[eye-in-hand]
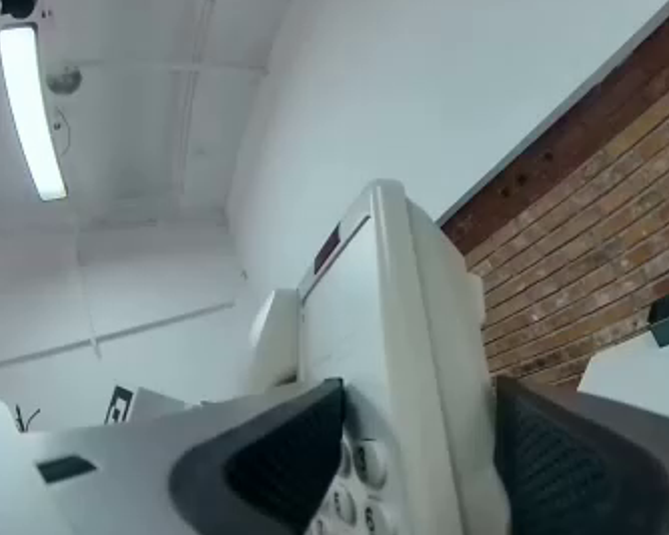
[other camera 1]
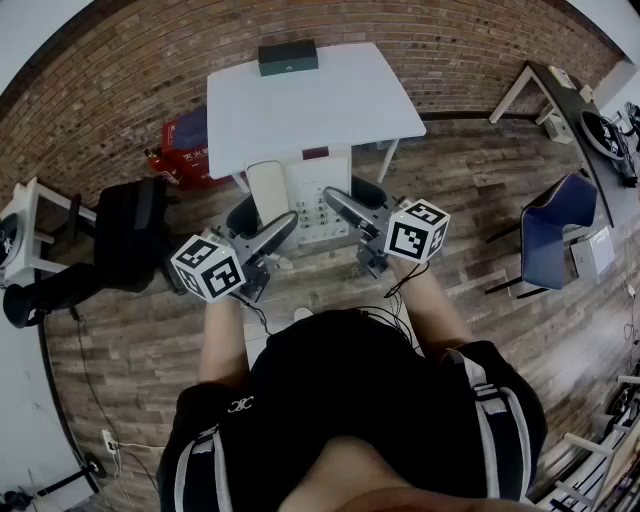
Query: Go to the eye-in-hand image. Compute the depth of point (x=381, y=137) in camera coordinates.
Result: I'd say 1.15 metres.
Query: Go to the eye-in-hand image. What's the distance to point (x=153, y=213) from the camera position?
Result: 2.79 metres from the camera.
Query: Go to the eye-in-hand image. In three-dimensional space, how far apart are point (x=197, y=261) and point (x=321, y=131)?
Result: The distance is about 1.94 metres.
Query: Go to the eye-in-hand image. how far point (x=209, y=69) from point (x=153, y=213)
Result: Around 1.55 metres.
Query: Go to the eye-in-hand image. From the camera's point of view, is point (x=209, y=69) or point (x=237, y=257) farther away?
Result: Point (x=237, y=257), it's more distant.
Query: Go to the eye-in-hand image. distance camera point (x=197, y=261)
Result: It's 2.87 metres away.
